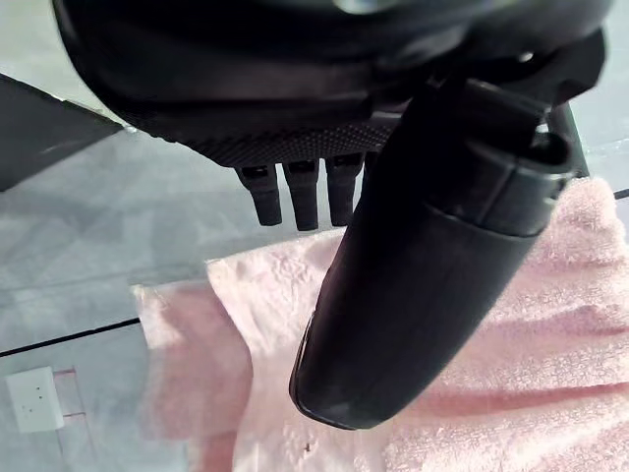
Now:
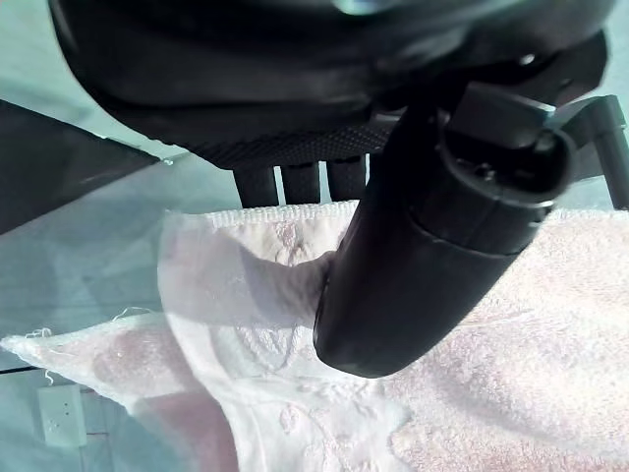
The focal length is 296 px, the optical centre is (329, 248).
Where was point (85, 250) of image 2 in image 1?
[48, 228]
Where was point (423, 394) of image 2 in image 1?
hidden
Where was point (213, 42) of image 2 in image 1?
on the gripper
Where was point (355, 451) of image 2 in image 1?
hidden
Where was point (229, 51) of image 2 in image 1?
on the gripper
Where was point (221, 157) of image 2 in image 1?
on the gripper
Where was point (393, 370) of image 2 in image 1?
on the gripper
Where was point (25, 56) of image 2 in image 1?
out of view
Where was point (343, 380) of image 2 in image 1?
hidden
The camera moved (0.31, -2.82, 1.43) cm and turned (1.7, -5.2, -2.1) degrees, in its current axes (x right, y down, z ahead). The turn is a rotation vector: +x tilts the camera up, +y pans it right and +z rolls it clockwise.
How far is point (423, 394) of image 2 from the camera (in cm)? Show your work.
Same point in image 1: hidden, so can't triangulate
Estimated depth ≈ 15.3 cm
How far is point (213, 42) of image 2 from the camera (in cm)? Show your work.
Same point in image 1: it moves with the camera, so can't triangulate
Estimated depth ≈ 4.2 cm
